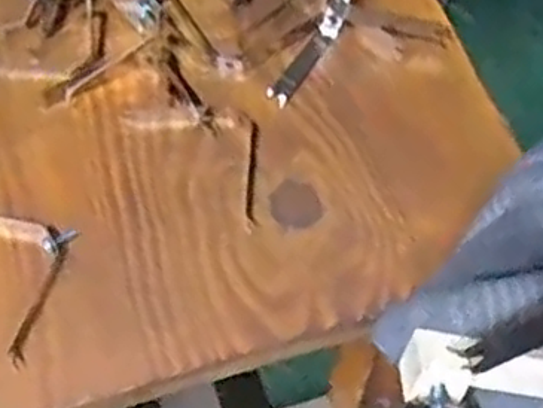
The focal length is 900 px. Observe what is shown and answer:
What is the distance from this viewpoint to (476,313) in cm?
22.3

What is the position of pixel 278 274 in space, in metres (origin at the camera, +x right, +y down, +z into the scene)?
(0.003, 0.028, 0.354)

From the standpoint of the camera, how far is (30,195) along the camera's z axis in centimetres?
36.5

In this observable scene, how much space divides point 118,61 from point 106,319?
0.400ft

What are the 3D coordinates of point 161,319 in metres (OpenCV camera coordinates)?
(-0.042, 0.044, 0.343)

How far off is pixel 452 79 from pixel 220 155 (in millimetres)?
112

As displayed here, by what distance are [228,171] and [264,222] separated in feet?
0.09

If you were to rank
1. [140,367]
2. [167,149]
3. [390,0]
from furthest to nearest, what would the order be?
1. [390,0]
2. [167,149]
3. [140,367]

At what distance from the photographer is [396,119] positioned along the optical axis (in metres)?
0.40

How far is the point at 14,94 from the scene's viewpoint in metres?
0.39

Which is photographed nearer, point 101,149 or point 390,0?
point 101,149

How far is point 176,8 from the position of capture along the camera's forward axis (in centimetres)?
41.4

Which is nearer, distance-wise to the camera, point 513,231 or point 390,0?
point 513,231

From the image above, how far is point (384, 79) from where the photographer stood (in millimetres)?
403

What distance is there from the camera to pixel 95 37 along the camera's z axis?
403 millimetres

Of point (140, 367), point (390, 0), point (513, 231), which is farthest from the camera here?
point (390, 0)

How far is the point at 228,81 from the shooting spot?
397 mm

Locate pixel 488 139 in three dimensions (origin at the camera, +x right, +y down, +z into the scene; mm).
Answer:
(94, -28, 390)

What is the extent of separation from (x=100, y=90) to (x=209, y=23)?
0.06m

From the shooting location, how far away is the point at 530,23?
98.4 cm

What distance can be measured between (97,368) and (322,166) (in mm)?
126

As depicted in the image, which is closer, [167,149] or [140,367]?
[140,367]

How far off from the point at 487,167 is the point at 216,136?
115mm
